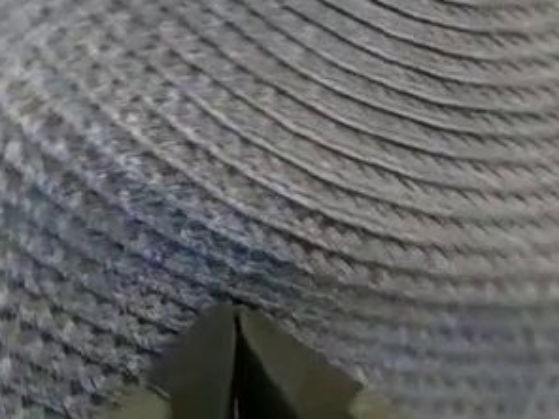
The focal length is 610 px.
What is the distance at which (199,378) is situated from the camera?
7.5 centimetres

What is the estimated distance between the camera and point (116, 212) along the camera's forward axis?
0.102 metres

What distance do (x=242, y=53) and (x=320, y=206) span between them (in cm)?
3.2

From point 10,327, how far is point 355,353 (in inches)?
2.46

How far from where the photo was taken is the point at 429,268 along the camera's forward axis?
4.79 inches

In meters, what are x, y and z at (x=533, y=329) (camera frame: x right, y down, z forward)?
(0.049, 0.024, 0.130)

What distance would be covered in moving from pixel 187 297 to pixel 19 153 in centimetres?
3.8

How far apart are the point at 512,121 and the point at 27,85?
0.319 ft

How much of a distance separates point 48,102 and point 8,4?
0.019m

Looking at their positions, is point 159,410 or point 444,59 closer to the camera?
point 159,410

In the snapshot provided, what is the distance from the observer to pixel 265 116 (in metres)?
0.114

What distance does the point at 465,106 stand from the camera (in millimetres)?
132

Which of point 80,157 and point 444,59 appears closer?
point 80,157

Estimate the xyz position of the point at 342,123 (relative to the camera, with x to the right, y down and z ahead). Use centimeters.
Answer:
(1.1, -1.6, 12.0)

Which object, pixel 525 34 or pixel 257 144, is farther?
pixel 525 34

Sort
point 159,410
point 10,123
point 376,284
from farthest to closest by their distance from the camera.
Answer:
1. point 376,284
2. point 10,123
3. point 159,410

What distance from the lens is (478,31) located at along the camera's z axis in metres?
0.135

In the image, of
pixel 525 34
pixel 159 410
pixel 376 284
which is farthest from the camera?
pixel 525 34

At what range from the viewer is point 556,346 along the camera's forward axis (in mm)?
131

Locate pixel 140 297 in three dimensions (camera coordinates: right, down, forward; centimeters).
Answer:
(-2.4, 1.5, 10.4)

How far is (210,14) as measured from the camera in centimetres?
11.4

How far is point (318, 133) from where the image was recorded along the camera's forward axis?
0.385 ft

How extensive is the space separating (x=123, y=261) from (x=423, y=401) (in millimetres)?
63
